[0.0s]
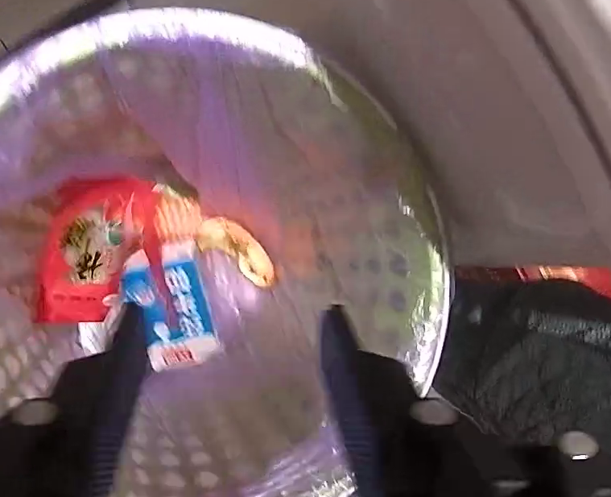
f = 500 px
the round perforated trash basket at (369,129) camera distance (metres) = 0.240
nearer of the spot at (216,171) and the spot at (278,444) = spot at (278,444)
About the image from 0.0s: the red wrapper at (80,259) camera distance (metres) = 0.343
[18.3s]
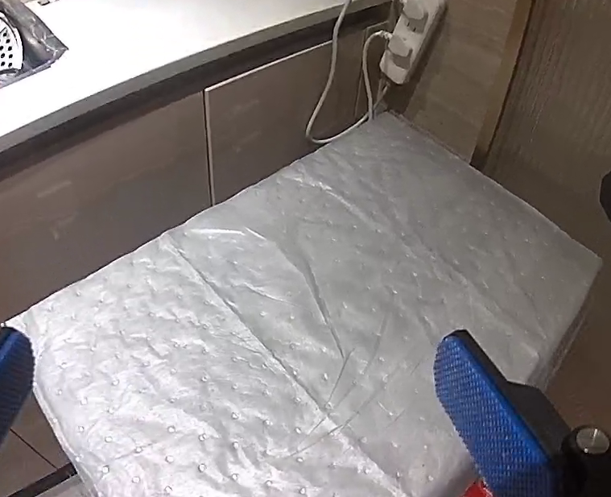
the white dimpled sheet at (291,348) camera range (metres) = 0.459
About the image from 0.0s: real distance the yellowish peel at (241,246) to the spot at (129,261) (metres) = 0.091
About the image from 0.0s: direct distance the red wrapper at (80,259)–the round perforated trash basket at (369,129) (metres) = 0.235
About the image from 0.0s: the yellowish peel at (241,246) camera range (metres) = 0.400
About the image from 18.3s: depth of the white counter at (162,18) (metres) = 0.570
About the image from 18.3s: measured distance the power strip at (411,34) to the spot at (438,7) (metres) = 0.063
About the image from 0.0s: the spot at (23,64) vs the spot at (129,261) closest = spot at (23,64)
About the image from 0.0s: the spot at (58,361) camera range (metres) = 0.300
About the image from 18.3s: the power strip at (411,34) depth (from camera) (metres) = 0.672
